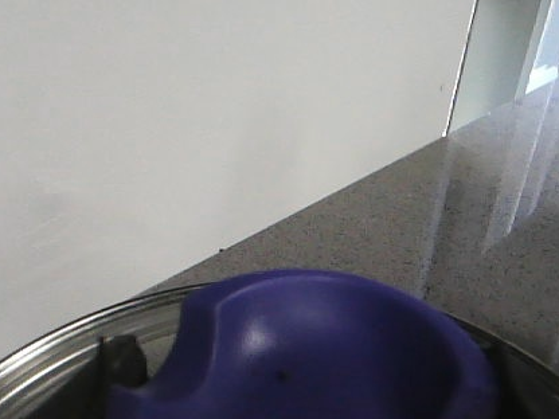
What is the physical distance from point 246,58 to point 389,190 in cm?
23.1

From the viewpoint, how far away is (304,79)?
51.4 centimetres

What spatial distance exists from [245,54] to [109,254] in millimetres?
162

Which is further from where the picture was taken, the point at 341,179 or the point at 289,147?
the point at 341,179

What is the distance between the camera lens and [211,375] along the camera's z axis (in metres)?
0.108

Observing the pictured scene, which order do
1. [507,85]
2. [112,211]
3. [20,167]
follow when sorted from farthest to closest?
[507,85], [112,211], [20,167]

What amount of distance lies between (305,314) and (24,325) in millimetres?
328

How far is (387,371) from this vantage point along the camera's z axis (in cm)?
11.3

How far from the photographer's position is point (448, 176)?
665 millimetres

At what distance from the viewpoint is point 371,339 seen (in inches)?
4.65

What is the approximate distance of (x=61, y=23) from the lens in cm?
34.5

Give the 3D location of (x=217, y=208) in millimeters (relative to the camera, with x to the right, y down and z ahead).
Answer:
(-47, -1, 496)

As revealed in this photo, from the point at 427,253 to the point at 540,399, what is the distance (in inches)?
17.89

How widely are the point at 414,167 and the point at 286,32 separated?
0.254 meters

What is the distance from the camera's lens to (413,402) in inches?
4.26

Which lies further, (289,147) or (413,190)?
(413,190)

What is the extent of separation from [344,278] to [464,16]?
61.5cm

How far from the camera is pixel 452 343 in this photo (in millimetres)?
110

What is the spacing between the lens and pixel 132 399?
0.327ft

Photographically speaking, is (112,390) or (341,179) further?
(341,179)

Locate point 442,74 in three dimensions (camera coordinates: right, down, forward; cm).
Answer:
(17.2, -14.2, 68.9)

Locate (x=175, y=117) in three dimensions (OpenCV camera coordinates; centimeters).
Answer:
(-6.7, -5.9, 42.8)

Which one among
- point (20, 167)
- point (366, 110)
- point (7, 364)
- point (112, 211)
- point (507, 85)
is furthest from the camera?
point (507, 85)
